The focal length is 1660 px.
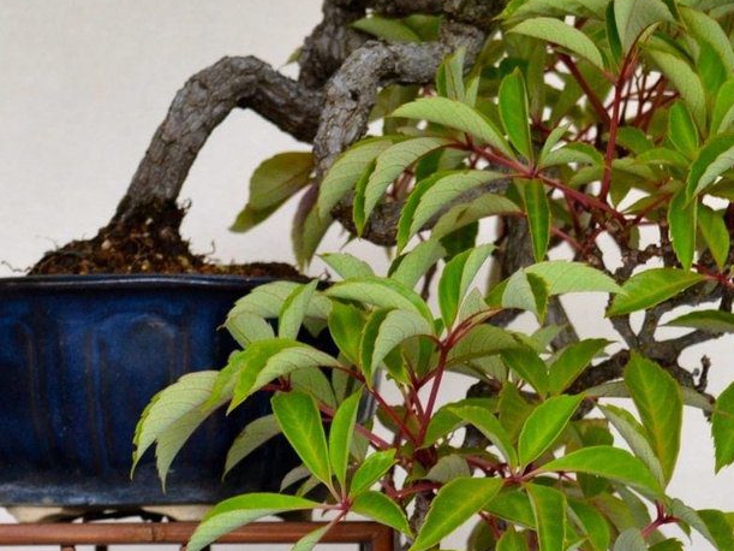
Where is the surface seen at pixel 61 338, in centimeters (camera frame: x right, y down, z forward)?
(-20, 4, 113)

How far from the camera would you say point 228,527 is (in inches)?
38.9

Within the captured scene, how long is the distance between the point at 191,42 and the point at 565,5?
3.37ft

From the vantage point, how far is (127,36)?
1.99 meters

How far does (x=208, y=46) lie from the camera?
199 cm

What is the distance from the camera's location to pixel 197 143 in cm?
126

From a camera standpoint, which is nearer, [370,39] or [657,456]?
[657,456]

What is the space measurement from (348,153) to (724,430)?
0.30m

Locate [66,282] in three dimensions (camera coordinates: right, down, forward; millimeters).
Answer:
(-197, 5, 1112)

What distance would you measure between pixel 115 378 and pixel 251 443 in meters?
0.10

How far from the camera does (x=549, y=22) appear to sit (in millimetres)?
990

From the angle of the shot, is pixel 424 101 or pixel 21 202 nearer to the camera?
pixel 424 101

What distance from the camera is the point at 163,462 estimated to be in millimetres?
1065

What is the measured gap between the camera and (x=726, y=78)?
3.21ft

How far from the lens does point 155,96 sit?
6.50 ft

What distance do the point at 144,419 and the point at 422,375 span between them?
17 cm

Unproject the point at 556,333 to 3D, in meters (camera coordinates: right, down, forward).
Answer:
(0.13, 0.04, 1.12)

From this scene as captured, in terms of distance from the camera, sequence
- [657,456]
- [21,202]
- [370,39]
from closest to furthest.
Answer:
[657,456] → [370,39] → [21,202]

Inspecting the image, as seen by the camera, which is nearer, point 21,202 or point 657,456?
point 657,456

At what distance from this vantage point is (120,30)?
1988 mm

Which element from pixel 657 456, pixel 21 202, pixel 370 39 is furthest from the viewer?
pixel 21 202

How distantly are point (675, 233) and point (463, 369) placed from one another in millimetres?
200

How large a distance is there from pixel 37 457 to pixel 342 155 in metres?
0.30
